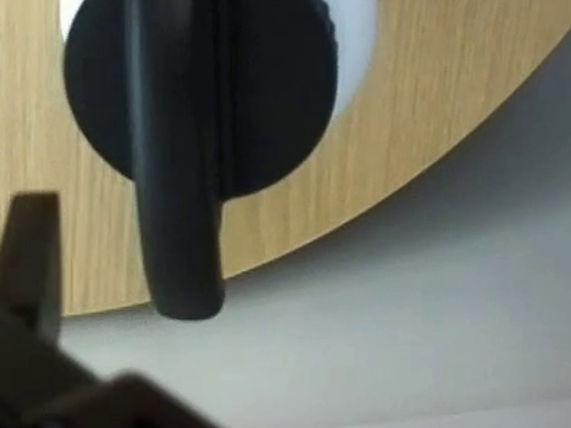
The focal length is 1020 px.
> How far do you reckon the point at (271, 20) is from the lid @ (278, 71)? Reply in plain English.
The distance separating the point at (271, 20) and the lid @ (278, 71) is roughly 1.3 cm.
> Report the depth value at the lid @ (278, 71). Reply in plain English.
The lid @ (278, 71) has a depth from the camera of 24.2 cm.
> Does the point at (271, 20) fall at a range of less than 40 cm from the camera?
Yes.
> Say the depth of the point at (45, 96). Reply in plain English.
The range from the camera to the point at (45, 96) is 51.8 cm.
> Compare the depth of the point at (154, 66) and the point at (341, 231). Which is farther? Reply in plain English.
Between the point at (154, 66) and the point at (341, 231), the object deeper in the scene is the point at (341, 231).
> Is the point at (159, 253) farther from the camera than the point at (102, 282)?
No.
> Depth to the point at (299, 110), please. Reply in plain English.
The point at (299, 110) sits 24.7 cm from the camera.
